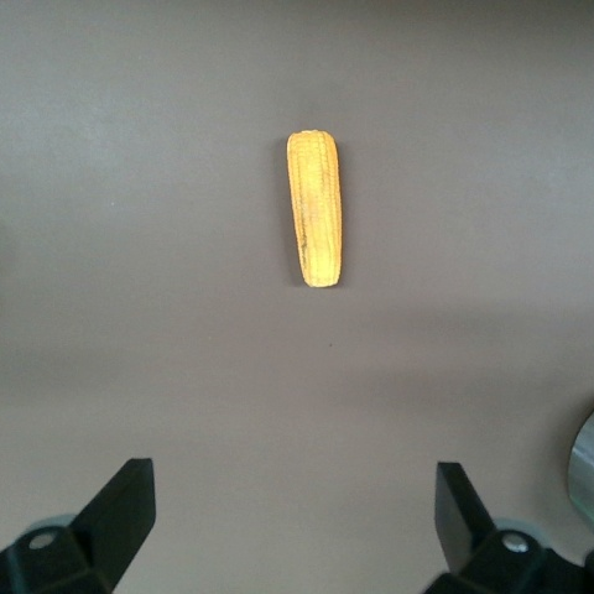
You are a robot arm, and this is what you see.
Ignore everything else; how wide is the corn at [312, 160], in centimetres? 4.6 cm.
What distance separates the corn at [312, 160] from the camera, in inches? 18.0 in.
